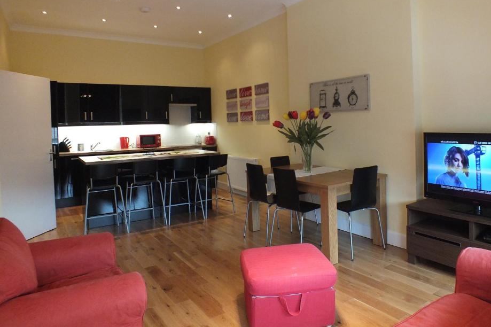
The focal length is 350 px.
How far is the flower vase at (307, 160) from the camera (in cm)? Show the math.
Edge pixels: (306, 145), (306, 172)
Actual size ≈ 30.1 cm
Apparent size = 172 - 145 = 27 px
Depth = focal length × actual size / apparent size = 350 × 30.1 / 27 = 390.2 cm
